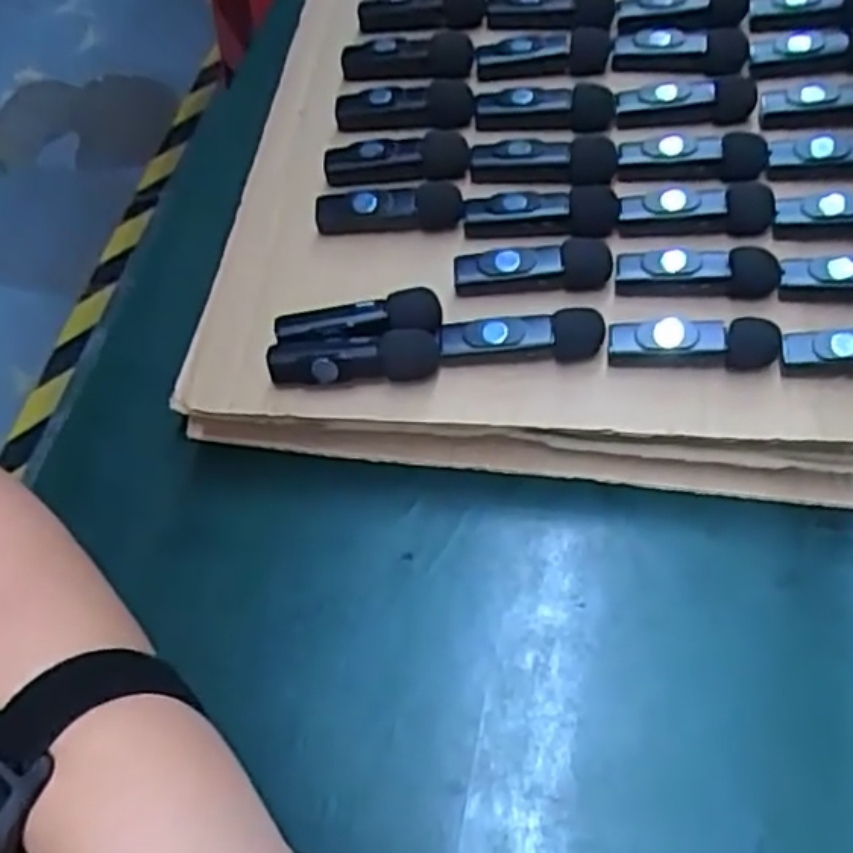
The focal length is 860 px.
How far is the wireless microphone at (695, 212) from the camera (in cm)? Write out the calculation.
Edge pixels: (619, 209), (773, 209)
Physical size parallel to the image plane ≈ 6.5 cm
Apparent size = 773 - 619 = 154 px
Depth = focal length · physical size / apparent size = 860 · 6.5 / 154 = 36.3 cm
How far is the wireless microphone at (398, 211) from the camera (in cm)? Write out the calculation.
Edge pixels: (315, 210), (463, 205)
Physical size parallel to the image plane ≈ 6.4 cm
Apparent size = √((463 - 315)² + (210 - 205)²) = 148 px
Depth = focal length · physical size / apparent size = 860 · 6.4 / 148 = 37.2 cm
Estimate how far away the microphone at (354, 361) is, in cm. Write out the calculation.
Edge pixels: (266, 361), (441, 353)
Physical size parallel to the image plane ≈ 6.8 cm
Apparent size = √((441 - 266)² + (361 - 353)²) = 175 px
Depth = focal length · physical size / apparent size = 860 · 6.8 / 175 = 33.4 cm
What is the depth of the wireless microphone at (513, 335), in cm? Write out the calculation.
Edge pixels: (439, 336), (605, 334)
Physical size parallel to the image plane ≈ 6.5 cm
Apparent size = √((605 - 439)² + (336 - 334)²) = 166 px
Depth = focal length · physical size / apparent size = 860 · 6.5 / 166 = 33.7 cm
